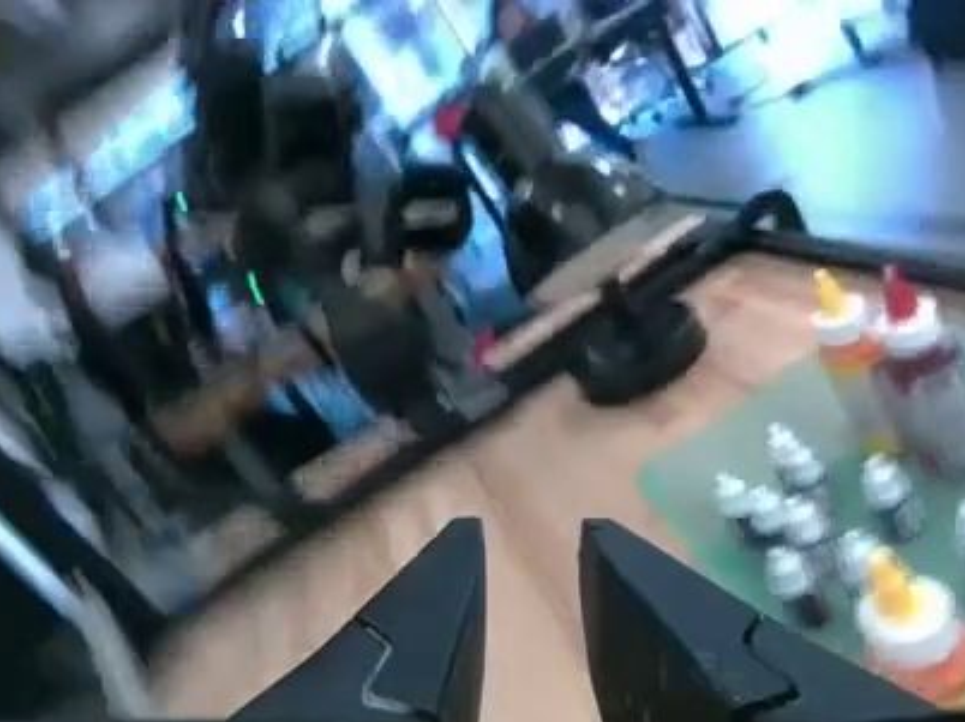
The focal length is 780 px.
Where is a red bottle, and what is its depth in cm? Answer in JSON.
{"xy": [932, 394], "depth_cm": 38.9}
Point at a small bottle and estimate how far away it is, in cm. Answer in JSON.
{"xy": [894, 504], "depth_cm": 38.5}
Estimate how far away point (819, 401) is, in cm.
46.7
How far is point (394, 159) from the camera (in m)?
0.459
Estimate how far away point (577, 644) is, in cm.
46.1
